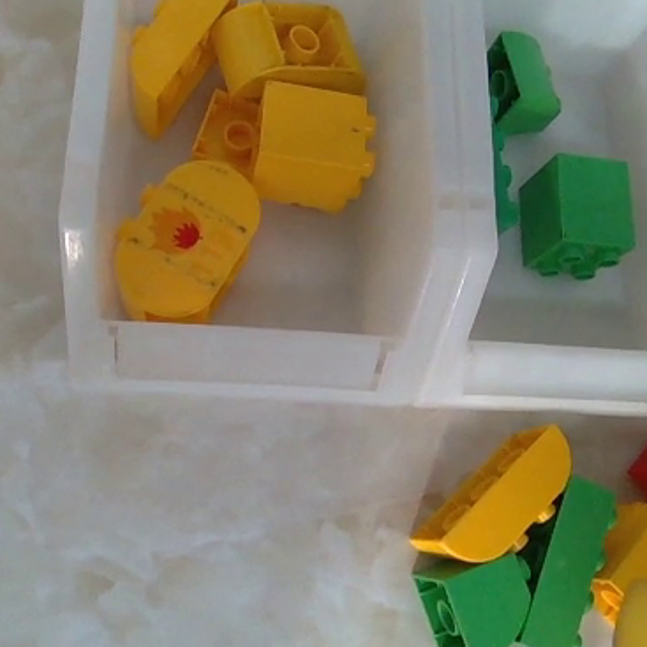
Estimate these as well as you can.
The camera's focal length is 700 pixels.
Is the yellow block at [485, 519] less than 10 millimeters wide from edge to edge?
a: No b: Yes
a: No
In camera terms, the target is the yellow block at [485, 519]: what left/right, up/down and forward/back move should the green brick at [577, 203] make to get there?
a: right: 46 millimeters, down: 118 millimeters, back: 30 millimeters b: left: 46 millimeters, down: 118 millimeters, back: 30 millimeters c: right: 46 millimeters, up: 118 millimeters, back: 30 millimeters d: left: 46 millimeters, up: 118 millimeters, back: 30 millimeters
b: left: 46 millimeters, down: 118 millimeters, back: 30 millimeters
